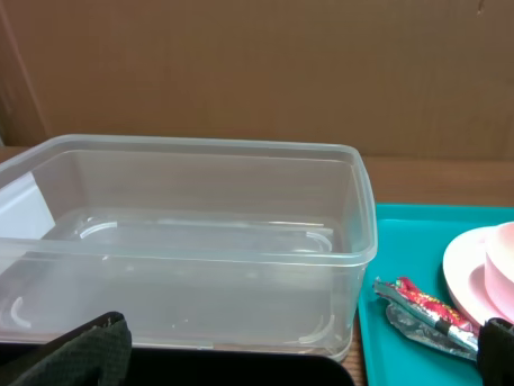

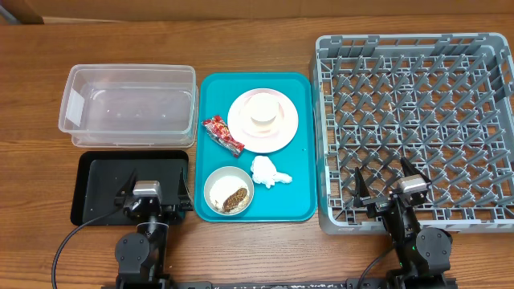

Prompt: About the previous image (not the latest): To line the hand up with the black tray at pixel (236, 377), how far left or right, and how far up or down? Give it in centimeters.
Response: Left 4.5 cm; down 13.5 cm.

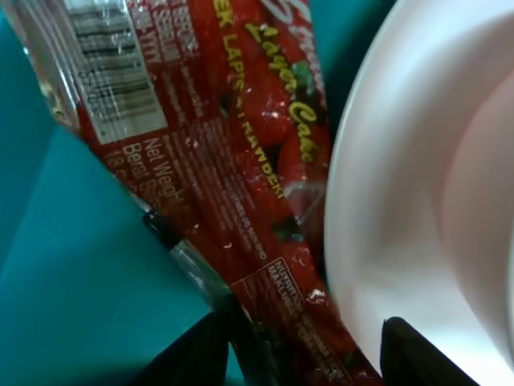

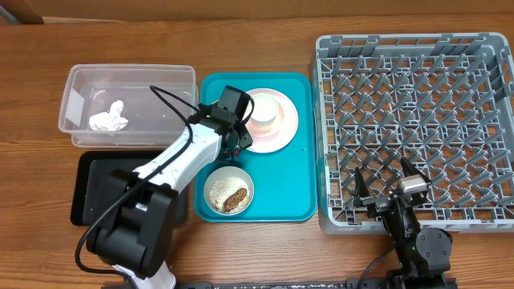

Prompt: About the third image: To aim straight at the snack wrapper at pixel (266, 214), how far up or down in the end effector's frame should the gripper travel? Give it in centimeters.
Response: Up 3.0 cm.

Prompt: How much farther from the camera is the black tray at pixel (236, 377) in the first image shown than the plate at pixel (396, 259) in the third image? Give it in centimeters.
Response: 12.6 cm.

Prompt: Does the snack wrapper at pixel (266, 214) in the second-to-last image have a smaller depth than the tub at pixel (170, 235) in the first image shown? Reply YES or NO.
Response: YES.

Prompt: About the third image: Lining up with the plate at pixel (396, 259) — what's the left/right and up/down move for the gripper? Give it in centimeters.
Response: Right 2.9 cm; up 0.7 cm.

